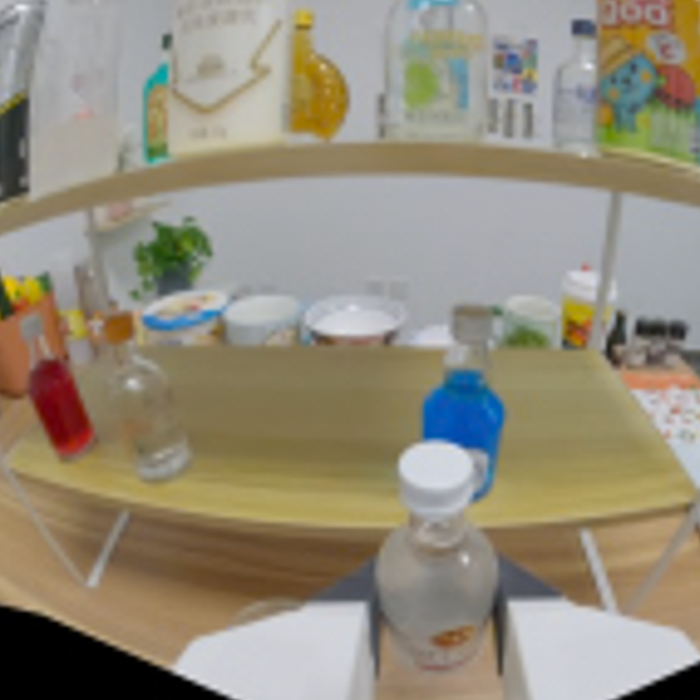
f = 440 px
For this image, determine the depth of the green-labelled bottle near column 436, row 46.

12.0 cm

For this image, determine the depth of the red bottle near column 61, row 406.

23.2 cm

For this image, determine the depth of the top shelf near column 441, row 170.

12.2 cm

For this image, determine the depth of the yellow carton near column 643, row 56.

10.4 cm

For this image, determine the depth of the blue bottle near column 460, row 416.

18.5 cm

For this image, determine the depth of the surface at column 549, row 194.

174.9 cm

